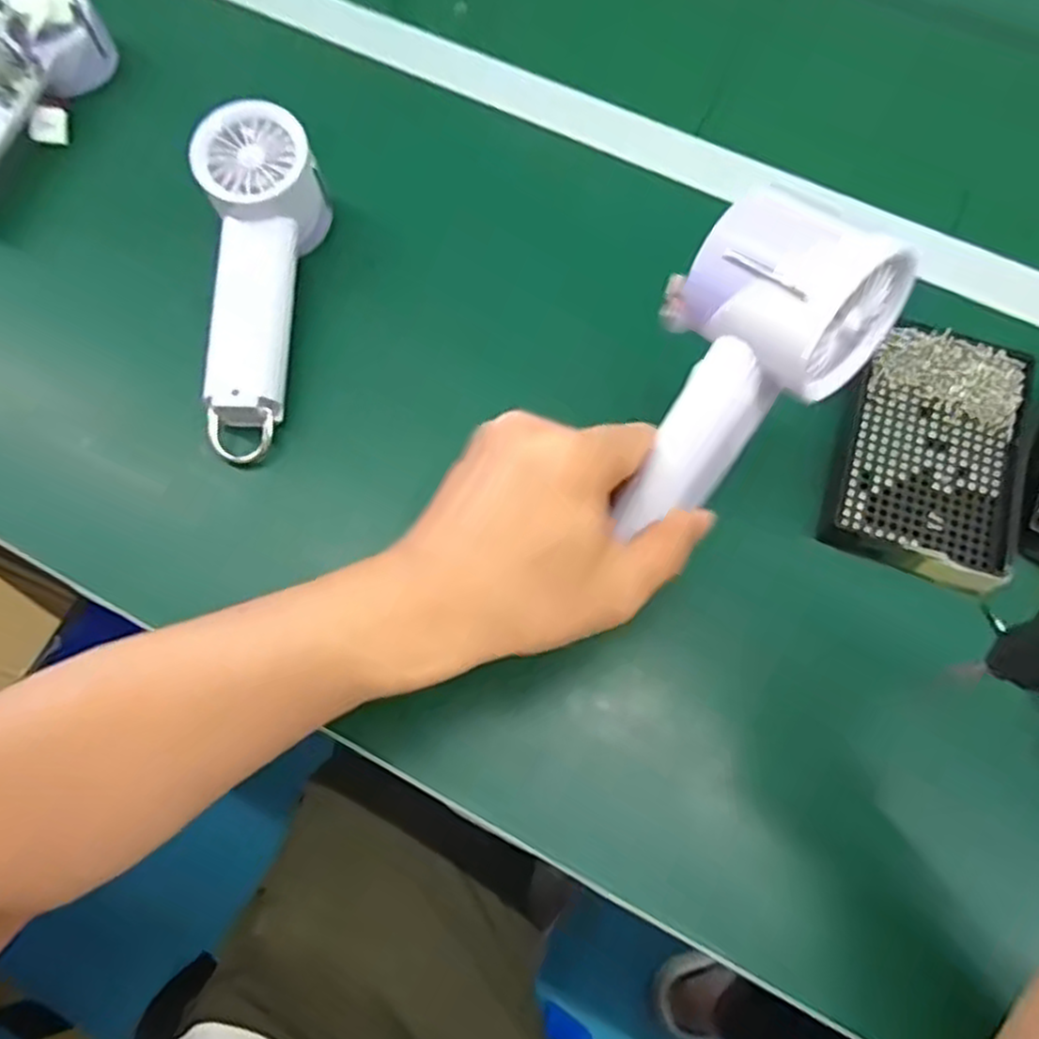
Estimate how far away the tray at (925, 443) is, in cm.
40.0
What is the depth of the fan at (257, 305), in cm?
42.7
